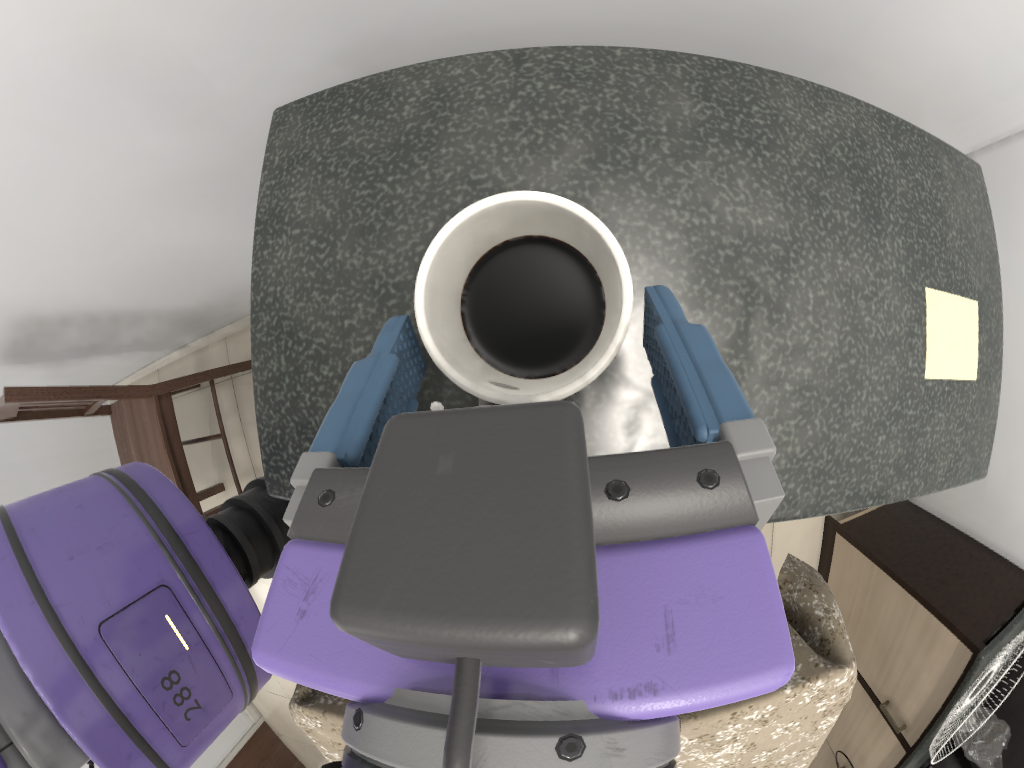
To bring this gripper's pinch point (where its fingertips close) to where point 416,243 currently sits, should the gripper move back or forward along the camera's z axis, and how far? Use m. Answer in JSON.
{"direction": "forward", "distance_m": 0.076}

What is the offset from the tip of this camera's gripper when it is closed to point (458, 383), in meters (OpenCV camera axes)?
(-0.026, 0.023, -0.016)

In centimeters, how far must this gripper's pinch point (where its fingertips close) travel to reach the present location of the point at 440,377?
10.1

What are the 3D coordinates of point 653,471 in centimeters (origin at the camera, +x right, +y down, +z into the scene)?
(2.7, 1.7, 6.8)

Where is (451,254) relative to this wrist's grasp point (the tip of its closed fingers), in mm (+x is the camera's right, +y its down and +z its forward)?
(-31, -30, -6)

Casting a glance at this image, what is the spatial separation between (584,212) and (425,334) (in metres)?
0.073

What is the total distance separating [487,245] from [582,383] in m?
0.084

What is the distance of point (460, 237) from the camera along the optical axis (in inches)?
5.71

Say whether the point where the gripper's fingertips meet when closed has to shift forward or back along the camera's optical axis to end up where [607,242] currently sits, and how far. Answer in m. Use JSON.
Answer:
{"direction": "back", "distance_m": 0.029}

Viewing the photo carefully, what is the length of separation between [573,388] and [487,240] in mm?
81

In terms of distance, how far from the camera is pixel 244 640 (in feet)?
0.867

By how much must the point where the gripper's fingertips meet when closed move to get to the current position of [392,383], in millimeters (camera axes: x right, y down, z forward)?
(-49, 23, -23)

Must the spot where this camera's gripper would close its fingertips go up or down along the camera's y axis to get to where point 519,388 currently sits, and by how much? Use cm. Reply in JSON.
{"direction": "down", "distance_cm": 2.5}

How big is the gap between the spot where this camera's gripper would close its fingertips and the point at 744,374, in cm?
15.2

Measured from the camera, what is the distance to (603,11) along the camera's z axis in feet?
0.770

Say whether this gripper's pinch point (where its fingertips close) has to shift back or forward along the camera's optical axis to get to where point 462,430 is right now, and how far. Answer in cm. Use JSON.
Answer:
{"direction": "back", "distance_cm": 10.2}

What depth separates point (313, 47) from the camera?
0.215 meters

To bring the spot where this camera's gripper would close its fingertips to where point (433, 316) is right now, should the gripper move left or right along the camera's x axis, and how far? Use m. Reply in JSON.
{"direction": "left", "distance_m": 0.037}

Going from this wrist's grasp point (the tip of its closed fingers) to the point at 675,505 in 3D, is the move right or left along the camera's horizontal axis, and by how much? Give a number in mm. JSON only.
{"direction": "right", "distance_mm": 23}

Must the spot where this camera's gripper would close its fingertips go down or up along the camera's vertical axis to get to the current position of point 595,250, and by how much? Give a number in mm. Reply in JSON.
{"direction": "up", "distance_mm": 31}
